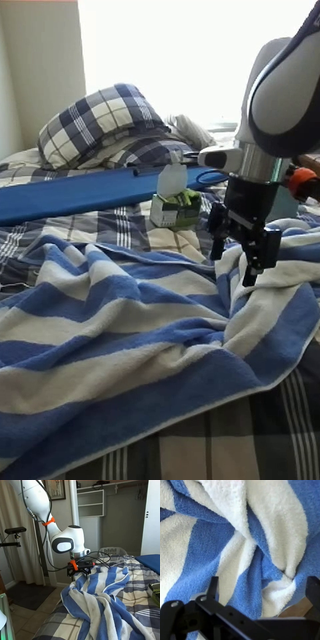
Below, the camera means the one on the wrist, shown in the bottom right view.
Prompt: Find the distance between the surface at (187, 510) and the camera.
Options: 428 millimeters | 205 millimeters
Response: 205 millimeters

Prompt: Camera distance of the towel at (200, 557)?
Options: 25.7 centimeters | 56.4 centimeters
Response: 25.7 centimeters

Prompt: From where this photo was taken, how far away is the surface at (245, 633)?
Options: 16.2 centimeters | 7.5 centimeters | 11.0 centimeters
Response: 7.5 centimeters

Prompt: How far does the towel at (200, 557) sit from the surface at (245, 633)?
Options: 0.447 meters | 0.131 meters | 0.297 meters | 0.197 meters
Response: 0.197 meters

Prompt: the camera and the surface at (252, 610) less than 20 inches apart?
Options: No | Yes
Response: Yes

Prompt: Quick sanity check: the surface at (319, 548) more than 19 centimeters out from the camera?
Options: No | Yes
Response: Yes

